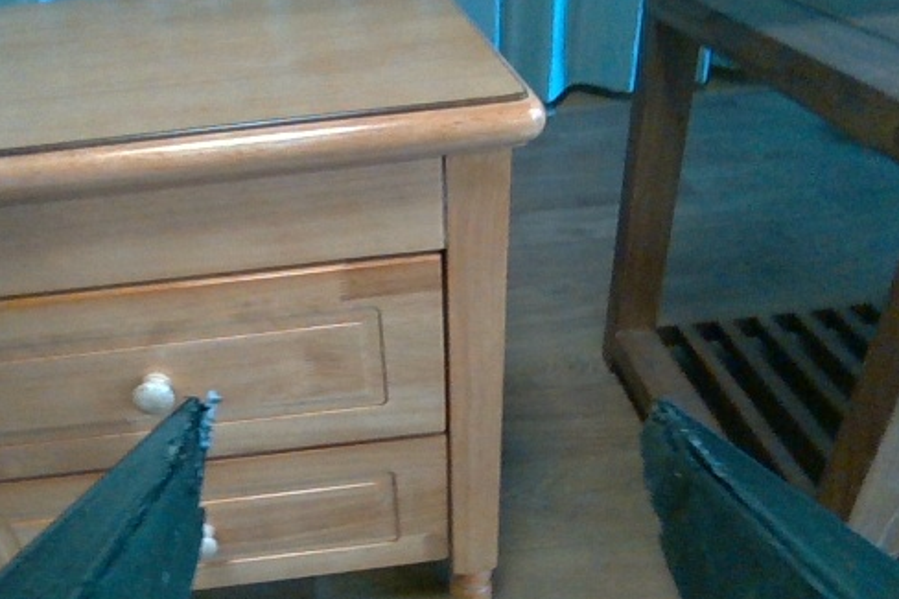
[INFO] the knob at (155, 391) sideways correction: left by 13cm
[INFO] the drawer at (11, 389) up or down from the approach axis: down
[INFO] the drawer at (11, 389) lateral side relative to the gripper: left
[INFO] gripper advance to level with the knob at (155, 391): 27cm
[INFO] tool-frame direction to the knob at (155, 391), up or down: down
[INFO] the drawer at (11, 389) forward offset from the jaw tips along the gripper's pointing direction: 28cm
